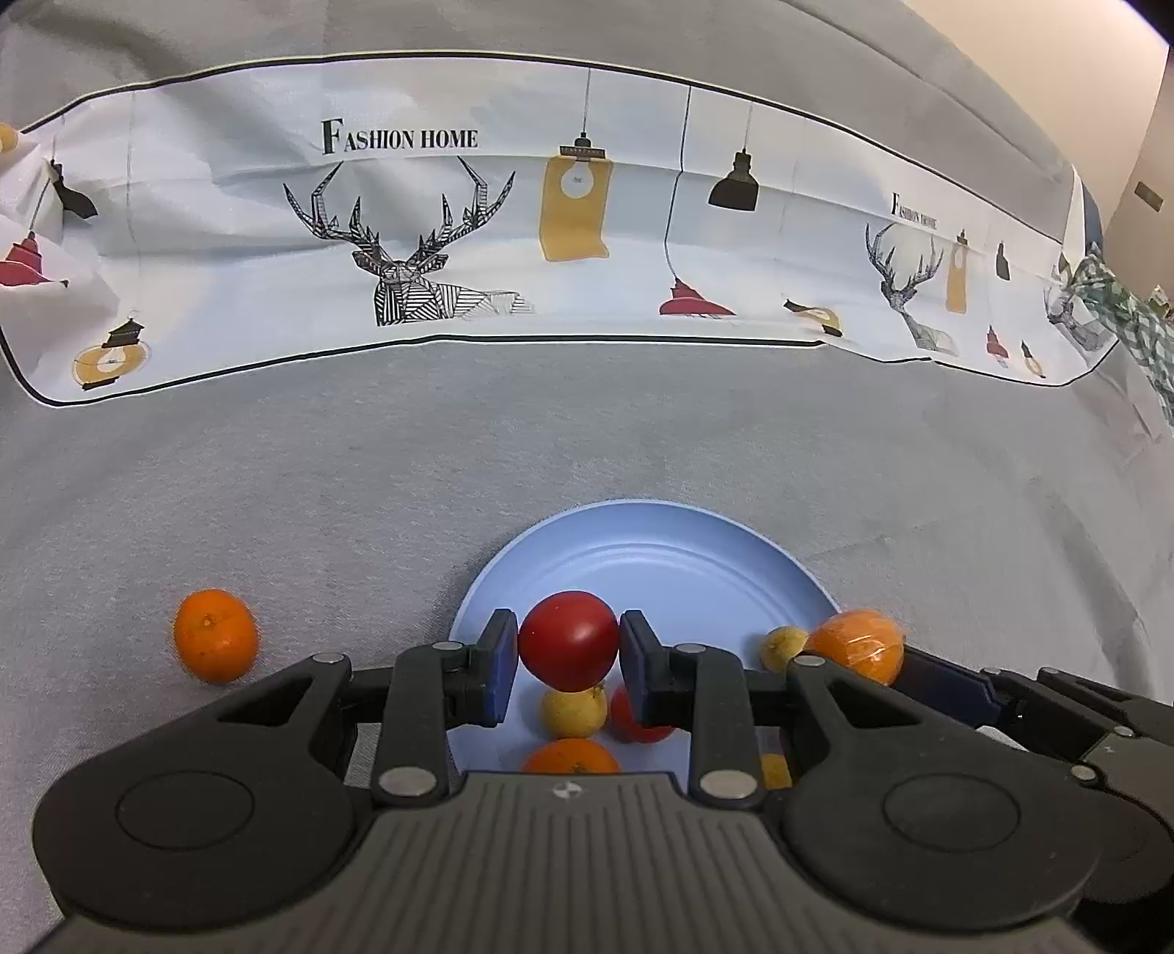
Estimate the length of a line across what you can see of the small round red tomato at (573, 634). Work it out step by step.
Actual span ~ 2.8 cm
Edges: (540, 679), (600, 600)
Apparent span = sqrt((600 - 540)**2 + (679 - 600)**2) = 99 px
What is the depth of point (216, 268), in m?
0.34
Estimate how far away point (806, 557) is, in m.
0.30
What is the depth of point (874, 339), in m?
0.52
